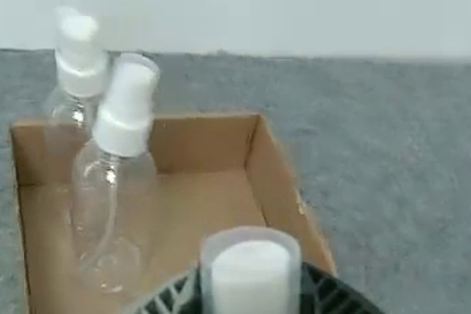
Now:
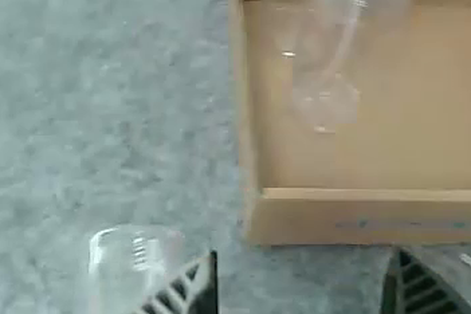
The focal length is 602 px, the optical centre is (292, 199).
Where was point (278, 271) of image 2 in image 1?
out of view
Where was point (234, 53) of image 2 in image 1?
[18, 234]
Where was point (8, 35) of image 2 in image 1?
out of view
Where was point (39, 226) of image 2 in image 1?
out of view
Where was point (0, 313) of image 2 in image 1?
out of view
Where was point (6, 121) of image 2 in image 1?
out of view
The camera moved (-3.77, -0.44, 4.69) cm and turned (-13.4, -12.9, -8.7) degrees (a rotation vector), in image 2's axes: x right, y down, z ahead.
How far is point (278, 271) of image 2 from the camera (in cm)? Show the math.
Match in image 1: out of view, so can't triangulate
Estimated depth ≈ 26.0 cm
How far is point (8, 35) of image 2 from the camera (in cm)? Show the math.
Match in image 1: out of view, so can't triangulate
Estimated depth ≈ 30.2 cm
